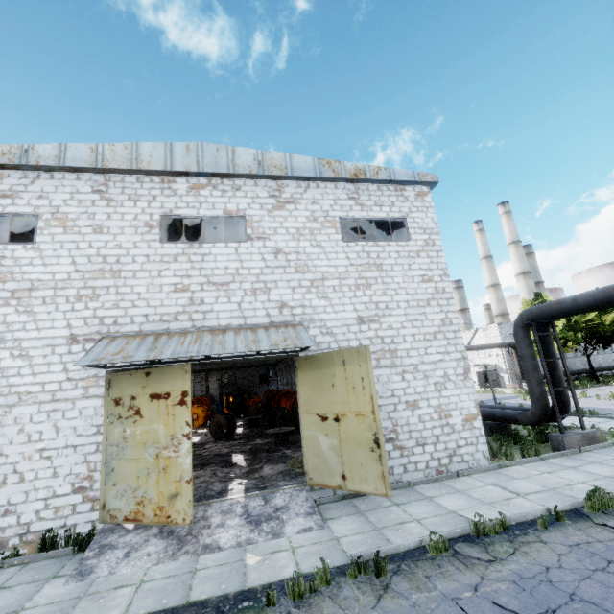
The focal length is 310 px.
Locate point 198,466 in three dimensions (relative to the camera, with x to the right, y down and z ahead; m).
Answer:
(-4.63, 6.80, 13.06)

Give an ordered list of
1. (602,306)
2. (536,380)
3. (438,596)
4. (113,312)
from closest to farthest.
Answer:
(438,596) < (113,312) < (602,306) < (536,380)

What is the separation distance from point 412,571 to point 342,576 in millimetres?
1252

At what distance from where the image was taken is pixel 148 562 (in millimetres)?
6645

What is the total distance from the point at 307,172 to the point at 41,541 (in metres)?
13.3

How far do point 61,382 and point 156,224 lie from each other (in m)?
5.54

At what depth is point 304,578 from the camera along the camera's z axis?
5582 mm

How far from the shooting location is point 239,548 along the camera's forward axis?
6891mm

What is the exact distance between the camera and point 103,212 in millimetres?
10117

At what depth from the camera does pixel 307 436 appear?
9.46 meters

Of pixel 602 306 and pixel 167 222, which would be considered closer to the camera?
pixel 602 306

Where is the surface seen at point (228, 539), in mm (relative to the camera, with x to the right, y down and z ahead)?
(-1833, 5453, 7195)

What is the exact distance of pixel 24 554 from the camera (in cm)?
763

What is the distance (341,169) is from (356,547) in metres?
11.9

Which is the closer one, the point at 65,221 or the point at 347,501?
the point at 347,501

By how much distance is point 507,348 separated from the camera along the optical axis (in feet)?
118

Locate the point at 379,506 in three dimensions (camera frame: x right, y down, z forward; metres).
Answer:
(1.96, 5.38, 8.30)

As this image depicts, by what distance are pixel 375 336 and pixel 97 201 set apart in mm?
10450

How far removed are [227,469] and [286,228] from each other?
32.4 ft

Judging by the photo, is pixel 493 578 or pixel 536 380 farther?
pixel 536 380

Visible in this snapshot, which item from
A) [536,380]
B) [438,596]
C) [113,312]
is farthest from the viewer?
[536,380]

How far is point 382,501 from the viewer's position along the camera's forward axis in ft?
28.2

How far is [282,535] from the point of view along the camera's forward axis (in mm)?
7215
